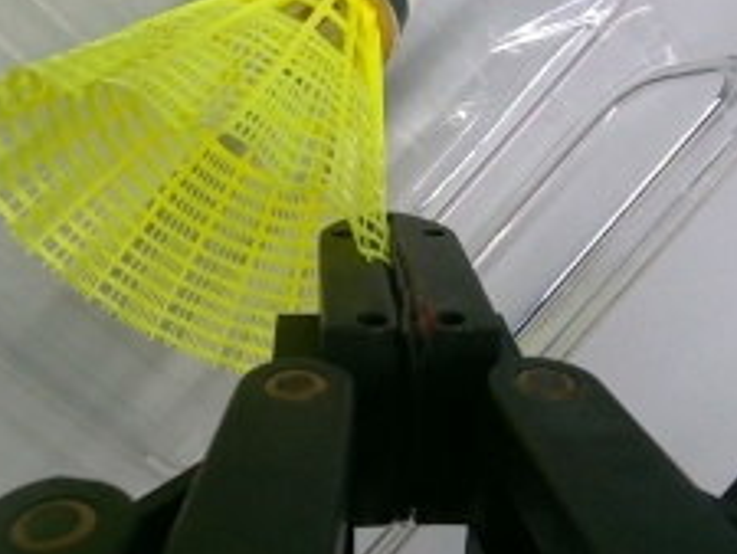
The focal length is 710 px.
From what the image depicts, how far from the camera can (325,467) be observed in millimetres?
65

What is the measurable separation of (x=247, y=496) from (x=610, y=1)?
148mm

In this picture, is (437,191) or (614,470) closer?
(614,470)

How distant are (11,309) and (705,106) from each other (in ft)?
0.539

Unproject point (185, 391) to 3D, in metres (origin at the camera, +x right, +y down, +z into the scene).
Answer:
(-0.040, 0.025, 0.151)

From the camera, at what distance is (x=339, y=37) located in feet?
0.380

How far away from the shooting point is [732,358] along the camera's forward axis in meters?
0.191

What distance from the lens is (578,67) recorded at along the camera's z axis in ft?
0.544

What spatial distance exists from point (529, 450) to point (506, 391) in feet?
0.035

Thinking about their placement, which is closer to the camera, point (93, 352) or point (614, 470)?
point (614, 470)

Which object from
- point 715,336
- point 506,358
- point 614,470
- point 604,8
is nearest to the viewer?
point 614,470

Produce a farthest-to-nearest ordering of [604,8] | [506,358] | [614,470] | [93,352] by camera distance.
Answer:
1. [604,8]
2. [93,352]
3. [506,358]
4. [614,470]

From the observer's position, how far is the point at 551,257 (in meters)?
0.171

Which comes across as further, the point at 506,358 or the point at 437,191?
the point at 437,191

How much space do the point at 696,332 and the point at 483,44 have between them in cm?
9.3

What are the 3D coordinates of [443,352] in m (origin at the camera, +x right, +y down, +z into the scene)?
(0.009, 0.009, 0.085)

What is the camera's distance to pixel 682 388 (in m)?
0.188

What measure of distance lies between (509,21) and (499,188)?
0.036m

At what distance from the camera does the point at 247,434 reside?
6.9cm

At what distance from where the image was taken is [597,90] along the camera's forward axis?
168mm

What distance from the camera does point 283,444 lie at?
68 millimetres

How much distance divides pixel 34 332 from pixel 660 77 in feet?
0.496

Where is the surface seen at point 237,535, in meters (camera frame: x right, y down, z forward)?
(-0.011, 0.021, 0.056)
